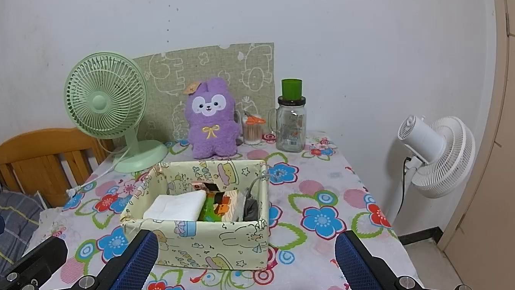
Before I do anything, I need to know how wide the purple plush toy is. Measure in centimeters. A rough figure will do. Digits only.
12
How far is the white cloth at (183,207) from me, looking through this camera, in centimeters? A rough figure will do. Digits only.
31
Give the 3D distance separating the white cloth at (183,207) and the white floor fan at (443,146). Measure in centimeters. A rough figure will do. Digits only.
75
